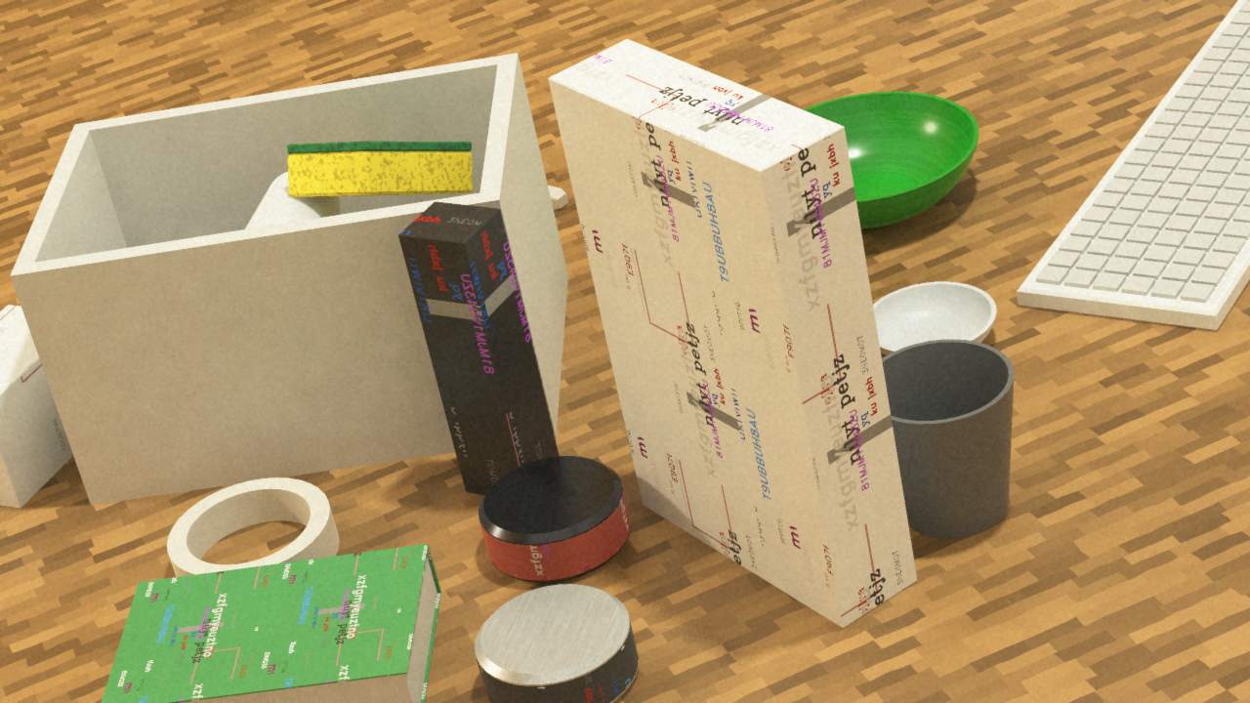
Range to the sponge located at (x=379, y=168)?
165cm
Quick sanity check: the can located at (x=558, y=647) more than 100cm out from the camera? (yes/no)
yes
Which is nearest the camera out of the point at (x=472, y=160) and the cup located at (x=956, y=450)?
the cup located at (x=956, y=450)
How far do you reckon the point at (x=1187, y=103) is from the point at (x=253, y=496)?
70cm
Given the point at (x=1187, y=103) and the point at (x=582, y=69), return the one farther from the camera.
the point at (x=1187, y=103)
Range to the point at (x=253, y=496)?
165cm
